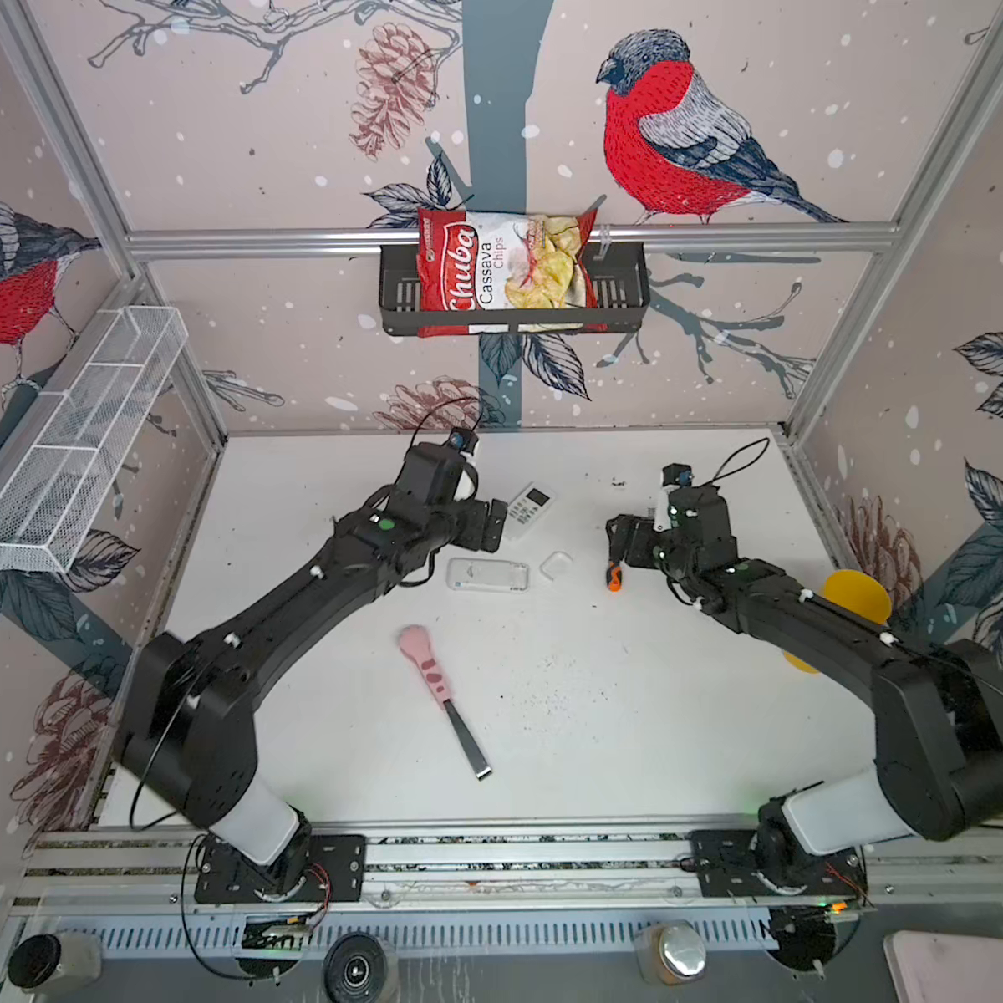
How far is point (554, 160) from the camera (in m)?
0.903
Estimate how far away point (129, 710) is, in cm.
45.8
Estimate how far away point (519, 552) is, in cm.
105.2
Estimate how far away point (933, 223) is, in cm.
91.0
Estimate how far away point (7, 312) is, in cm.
74.9
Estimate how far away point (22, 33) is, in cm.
72.9
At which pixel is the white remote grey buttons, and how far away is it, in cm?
(464, 574), 100.6 cm
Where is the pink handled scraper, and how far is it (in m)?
(414, 639), 0.930 m
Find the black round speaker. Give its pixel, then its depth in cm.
(356, 964), 59.4 cm
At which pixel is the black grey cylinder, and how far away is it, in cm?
(39, 962), 61.2 cm
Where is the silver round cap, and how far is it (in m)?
(669, 952), 0.603 m
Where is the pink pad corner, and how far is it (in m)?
(923, 967), 0.660 m
